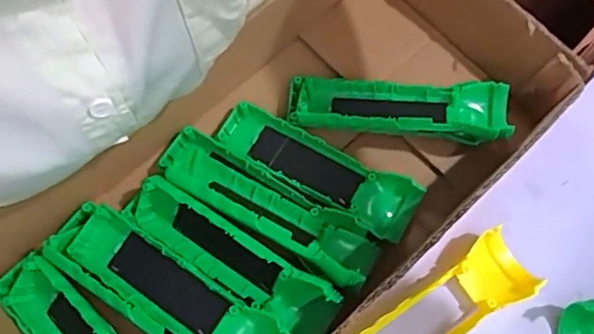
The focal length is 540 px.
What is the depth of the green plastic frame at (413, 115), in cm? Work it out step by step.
Endpoints: (286, 109), (508, 115)
Actual size ≈ 17.8 cm
Size in the image = √((508 - 286)² + (115 - 109)²) = 222 px
Distance from the camera = focal length × actual size / size in the image = 540 × 17.8 / 222 = 43.3 cm
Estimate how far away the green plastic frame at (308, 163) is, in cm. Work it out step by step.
Endpoints: (224, 119), (411, 220)
Actual size ≈ 17.1 cm
Size in the image = √((411 - 224)² + (220 - 119)²) = 213 px
Distance from the camera = focal length × actual size / size in the image = 540 × 17.1 / 213 = 43.4 cm
